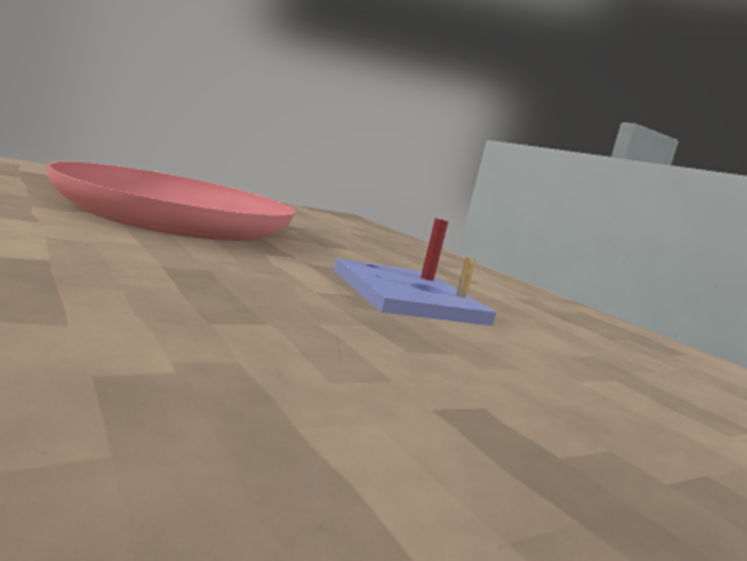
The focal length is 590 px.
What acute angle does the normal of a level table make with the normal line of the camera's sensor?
79 deg
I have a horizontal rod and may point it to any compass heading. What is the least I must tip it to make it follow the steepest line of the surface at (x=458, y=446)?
0 deg
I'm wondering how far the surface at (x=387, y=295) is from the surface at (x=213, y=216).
172 millimetres
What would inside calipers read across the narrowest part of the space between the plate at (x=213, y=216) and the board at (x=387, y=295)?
72 millimetres
